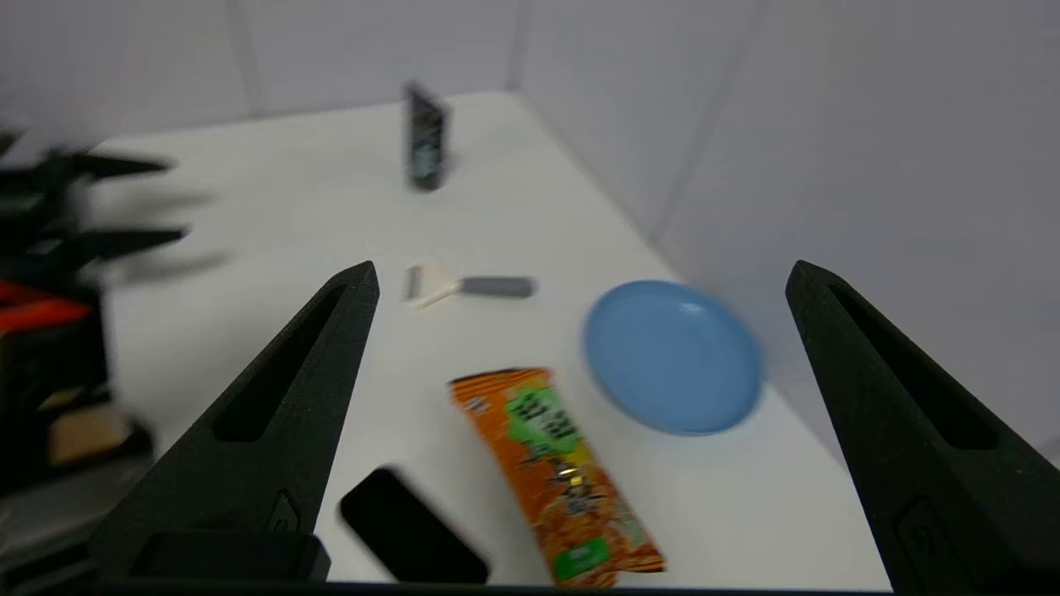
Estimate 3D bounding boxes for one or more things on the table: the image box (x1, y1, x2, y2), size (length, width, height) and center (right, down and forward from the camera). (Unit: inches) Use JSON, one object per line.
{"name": "orange snack bag", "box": [450, 368, 665, 587], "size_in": [8.4, 3.5, 2.0], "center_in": [0.6, 6.0, 18.4]}
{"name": "blue plate", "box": [584, 281, 761, 435], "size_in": [7.6, 7.4, 0.7], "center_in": [6.2, 2.5, 23.6]}
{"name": "spatula with gray handle", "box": [406, 265, 536, 308], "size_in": [5.6, 2.0, 0.8], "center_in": [-2.7, -0.3, 23.8]}

